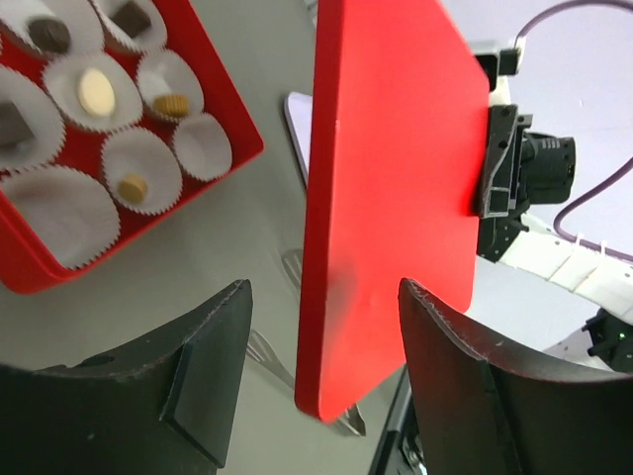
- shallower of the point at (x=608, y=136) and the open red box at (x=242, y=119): the open red box at (x=242, y=119)
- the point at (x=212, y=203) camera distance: 16.3 inches
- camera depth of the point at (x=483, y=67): 13.9 inches
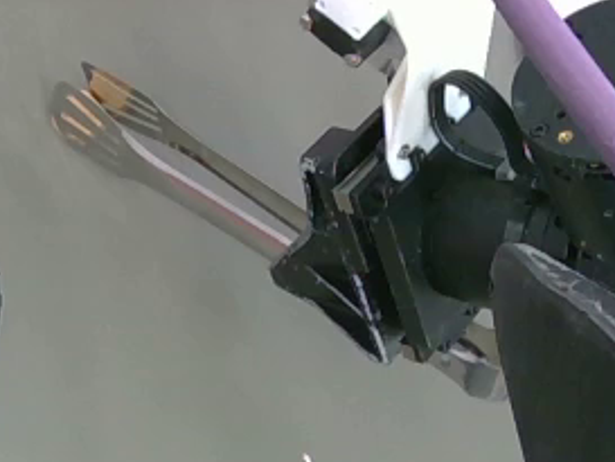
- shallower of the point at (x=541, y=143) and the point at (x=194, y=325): the point at (x=541, y=143)
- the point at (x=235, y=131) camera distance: 20.8 inches
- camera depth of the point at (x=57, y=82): 19.2 inches
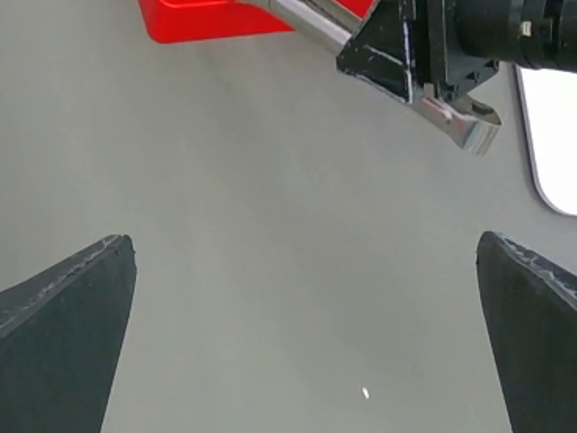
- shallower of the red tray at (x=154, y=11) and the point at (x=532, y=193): the red tray at (x=154, y=11)
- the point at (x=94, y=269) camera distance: 4.9 inches
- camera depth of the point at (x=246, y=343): 18.4 inches
